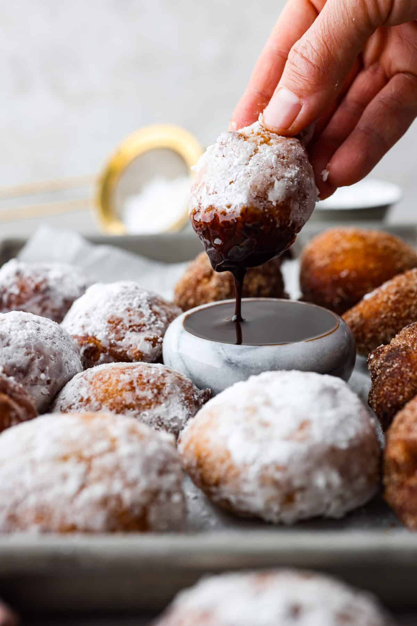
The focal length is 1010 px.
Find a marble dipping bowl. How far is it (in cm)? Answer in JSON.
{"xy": [261, 358], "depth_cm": 32.8}
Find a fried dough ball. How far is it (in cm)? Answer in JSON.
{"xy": [283, 448], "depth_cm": 26.8}
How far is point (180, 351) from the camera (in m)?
0.341
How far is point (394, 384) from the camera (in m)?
0.315
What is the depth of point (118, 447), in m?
0.263
